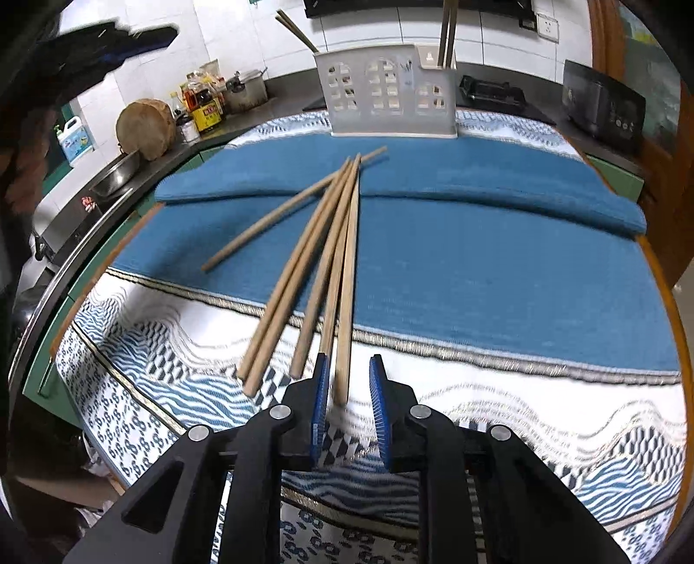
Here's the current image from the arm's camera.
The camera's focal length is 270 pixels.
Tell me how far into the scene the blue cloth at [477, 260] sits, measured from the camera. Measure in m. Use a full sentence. The blue cloth at [477, 260] sits 0.174 m from the camera.
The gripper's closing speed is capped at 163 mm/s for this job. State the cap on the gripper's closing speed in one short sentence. The gripper's closing speed is capped at 163 mm/s.
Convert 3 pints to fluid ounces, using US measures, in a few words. 48 US fluid ounces
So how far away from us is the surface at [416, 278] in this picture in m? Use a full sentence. Measured from the camera, the surface at [416, 278] is 0.174 m away.
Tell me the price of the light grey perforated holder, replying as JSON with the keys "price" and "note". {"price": null, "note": "The price can't be told from the photo."}
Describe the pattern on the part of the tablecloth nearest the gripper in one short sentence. It has blue and white wavy stripes, checks and small dark motifs.
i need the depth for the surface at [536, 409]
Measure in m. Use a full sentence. From the viewpoint of this photo, the surface at [536, 409] is 0.105 m away.
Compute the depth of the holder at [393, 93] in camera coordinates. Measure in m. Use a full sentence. The z-distance from the camera to the holder at [393, 93] is 0.277 m.
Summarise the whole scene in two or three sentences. A gripper with two dark jaws reaches over a table in a kitchen, where several wooden chopsticks lie loose on a blue and white cloth. A light grey perforated holder with more sticks in it stands at the far side of the table. Behind it are a dark countertop with bottles and a pot, and a white tiled wall.
